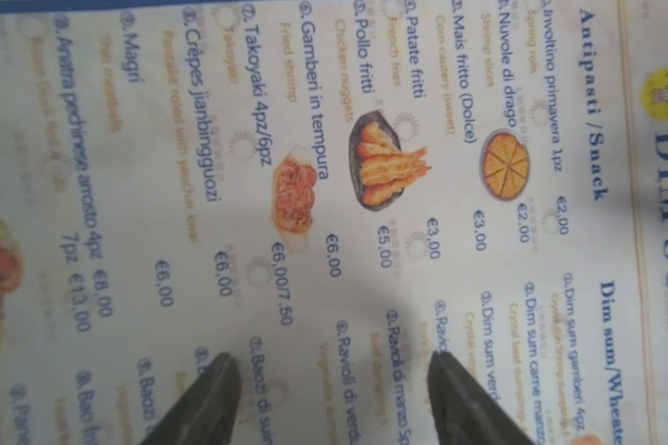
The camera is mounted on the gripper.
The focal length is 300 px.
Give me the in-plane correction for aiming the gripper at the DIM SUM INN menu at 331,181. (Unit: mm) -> right by 2 / up by 49
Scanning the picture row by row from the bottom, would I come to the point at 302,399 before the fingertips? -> yes
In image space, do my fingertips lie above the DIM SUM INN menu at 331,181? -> no
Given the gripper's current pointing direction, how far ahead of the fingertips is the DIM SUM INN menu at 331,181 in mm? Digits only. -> 21
